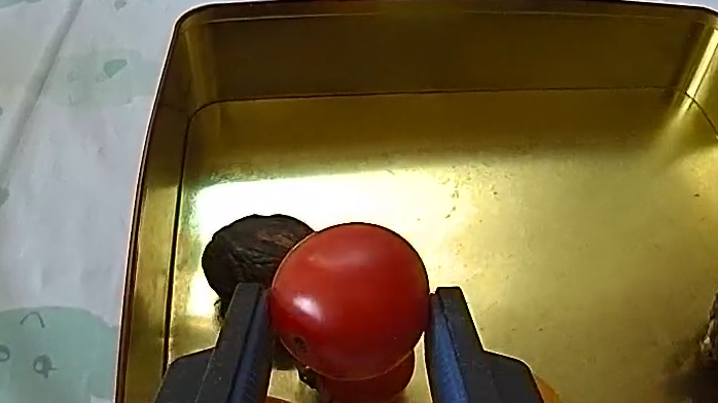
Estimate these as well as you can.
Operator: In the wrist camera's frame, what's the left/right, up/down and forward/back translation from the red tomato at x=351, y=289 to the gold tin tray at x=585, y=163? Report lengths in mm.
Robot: Right by 97 mm, up by 16 mm and forward by 137 mm
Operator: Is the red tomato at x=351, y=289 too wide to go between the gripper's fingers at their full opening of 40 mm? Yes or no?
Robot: No
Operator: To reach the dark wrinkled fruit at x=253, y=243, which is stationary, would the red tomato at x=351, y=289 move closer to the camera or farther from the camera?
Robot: Farther
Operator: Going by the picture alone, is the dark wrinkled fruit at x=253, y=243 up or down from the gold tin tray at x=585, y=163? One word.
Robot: Down
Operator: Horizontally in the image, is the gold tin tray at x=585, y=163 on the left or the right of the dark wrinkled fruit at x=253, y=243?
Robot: Right
